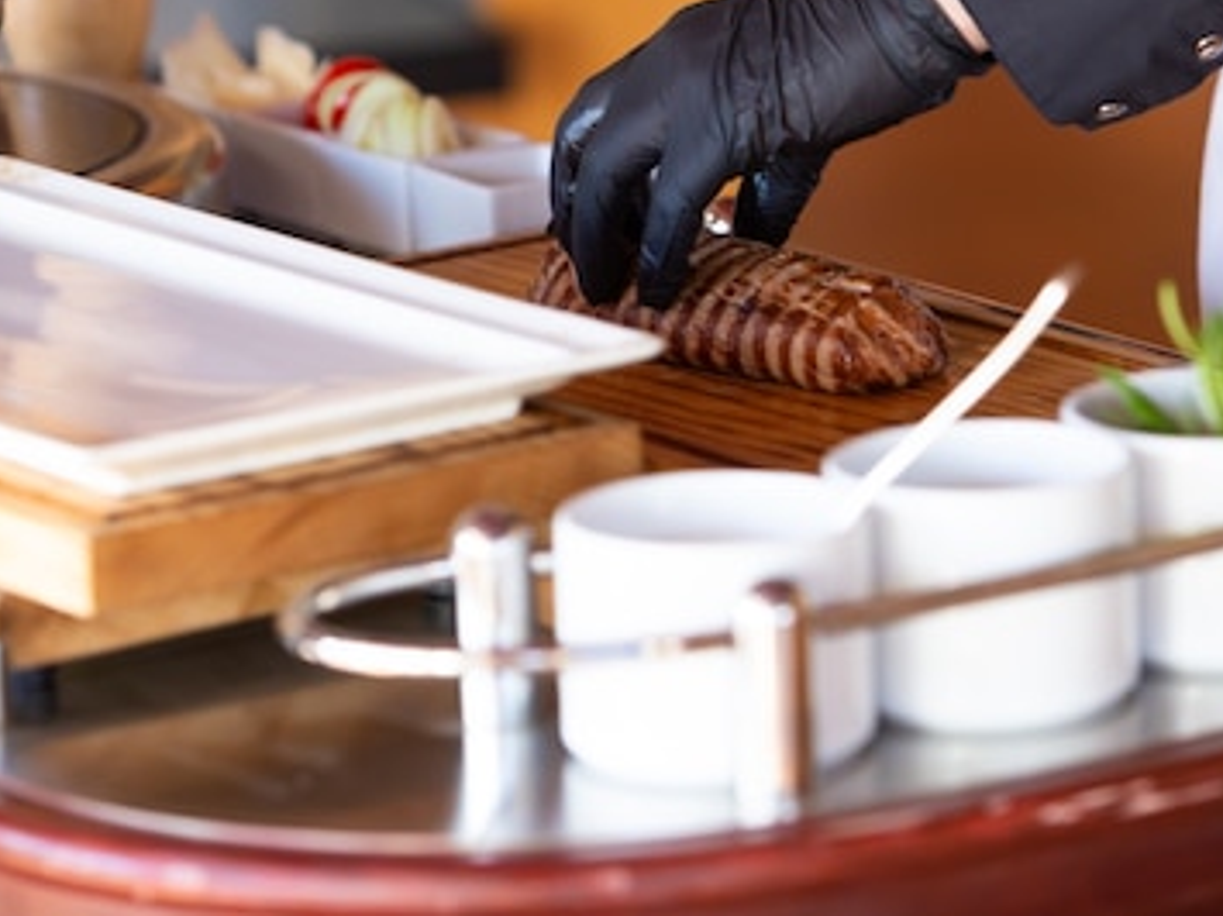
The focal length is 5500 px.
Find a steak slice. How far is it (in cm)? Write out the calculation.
Pixel: (776, 318)
Edges: (535, 284), (945, 342)
Apparent size = √((945 - 535)² + (342 - 284)²) = 414 px
True size ≈ 14.0 cm
Distance = focal length · true size / apparent size = 5500 · 14.0 / 414 = 186.0 cm
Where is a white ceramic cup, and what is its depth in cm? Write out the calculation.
Pixel: (990, 538)
Edges: (983, 418), (1018, 728)
Apparent size = √((1018 - 983)² + (728 - 418)²) = 312 px
True size ≈ 8.8 cm
Distance = focal length · true size / apparent size = 5500 · 8.8 / 312 = 155.1 cm
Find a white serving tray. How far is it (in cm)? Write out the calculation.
Pixel: (384, 187)
Edges: (225, 170), (549, 201)
Apparent size = √((549 - 225)² + (201 - 170)²) = 325 px
True size ≈ 13.3 cm
Distance = focal length · true size / apparent size = 5500 · 13.3 / 325 = 225.1 cm
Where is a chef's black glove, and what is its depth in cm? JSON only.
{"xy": [742, 111], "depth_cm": 188.5}
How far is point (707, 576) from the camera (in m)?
1.509
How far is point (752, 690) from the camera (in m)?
1.498
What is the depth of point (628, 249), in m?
1.927
